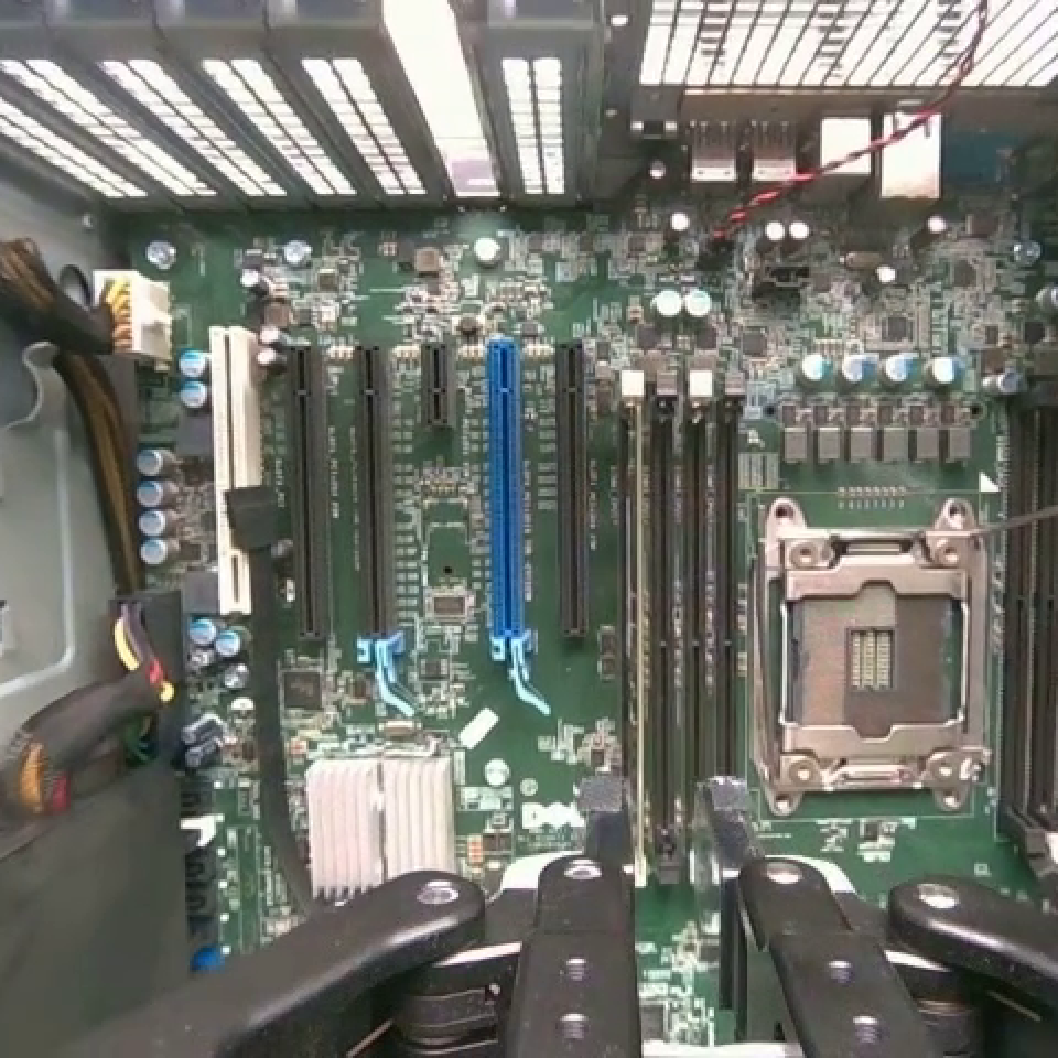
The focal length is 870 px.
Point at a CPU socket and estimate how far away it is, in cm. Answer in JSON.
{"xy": [869, 651], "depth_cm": 28.2}
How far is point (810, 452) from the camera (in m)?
0.278
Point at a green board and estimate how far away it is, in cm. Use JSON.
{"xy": [580, 276], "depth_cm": 27.4}
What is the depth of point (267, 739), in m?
0.274
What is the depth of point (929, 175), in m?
0.246
